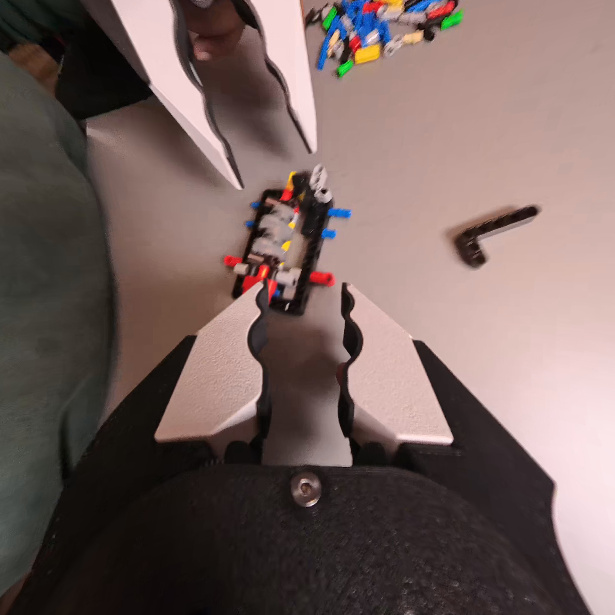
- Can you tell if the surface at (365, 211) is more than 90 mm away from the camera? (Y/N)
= Y.
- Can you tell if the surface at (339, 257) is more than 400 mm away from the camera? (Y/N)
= N.
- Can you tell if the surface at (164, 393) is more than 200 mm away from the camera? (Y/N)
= N.
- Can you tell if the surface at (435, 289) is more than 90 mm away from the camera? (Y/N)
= Y.
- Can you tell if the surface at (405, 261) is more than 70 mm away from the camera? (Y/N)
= Y.
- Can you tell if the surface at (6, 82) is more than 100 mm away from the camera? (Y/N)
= Y.
